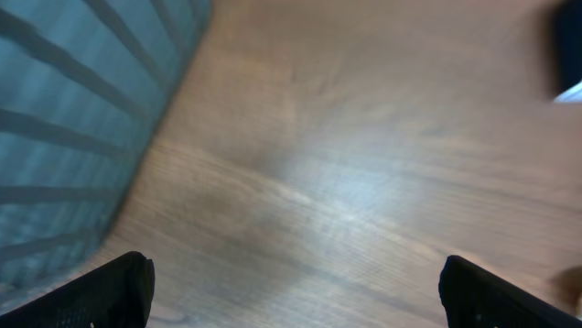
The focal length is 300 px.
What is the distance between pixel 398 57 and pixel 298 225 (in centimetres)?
22.8

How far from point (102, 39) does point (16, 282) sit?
163 millimetres

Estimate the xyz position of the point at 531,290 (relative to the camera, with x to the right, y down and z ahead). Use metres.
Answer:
(0.262, 0.138, 0.320)

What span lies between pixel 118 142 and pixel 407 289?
314 mm

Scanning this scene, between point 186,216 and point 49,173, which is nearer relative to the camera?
point 49,173

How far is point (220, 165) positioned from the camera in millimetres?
328

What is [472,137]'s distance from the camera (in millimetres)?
340

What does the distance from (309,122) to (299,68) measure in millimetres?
65

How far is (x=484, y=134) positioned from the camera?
34.1 cm

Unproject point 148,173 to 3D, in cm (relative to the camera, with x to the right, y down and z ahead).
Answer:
(-15.6, 1.1, 32.4)

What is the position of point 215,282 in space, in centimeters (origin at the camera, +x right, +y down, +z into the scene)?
(-7.9, 12.5, 31.2)

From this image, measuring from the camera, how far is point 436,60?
0.351 m

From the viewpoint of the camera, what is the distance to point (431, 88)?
1.136 ft

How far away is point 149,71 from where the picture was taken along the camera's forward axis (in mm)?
240

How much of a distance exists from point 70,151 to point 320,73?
25.4 cm

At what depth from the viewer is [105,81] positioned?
19.2 centimetres

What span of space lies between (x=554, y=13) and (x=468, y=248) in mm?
309

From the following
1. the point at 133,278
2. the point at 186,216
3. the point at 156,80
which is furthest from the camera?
the point at 186,216

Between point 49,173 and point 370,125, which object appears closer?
point 49,173

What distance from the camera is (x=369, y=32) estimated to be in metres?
0.353

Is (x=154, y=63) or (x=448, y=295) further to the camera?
(x=154, y=63)

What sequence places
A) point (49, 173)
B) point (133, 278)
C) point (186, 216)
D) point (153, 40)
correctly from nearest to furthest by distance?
point (133, 278) < point (49, 173) < point (153, 40) < point (186, 216)

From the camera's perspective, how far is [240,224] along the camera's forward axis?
0.320 meters
